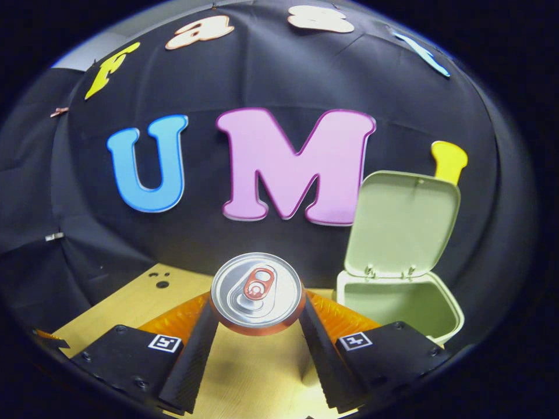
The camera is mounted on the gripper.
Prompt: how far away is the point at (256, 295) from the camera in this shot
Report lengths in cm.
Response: 10.0

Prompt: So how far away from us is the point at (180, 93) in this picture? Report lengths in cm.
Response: 33.4

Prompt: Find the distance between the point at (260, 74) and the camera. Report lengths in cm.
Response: 31.7

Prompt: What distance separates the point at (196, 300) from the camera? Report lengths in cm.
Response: 11.2

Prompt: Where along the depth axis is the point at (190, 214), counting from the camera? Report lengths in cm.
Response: 48.1

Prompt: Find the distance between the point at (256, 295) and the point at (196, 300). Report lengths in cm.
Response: 5.2

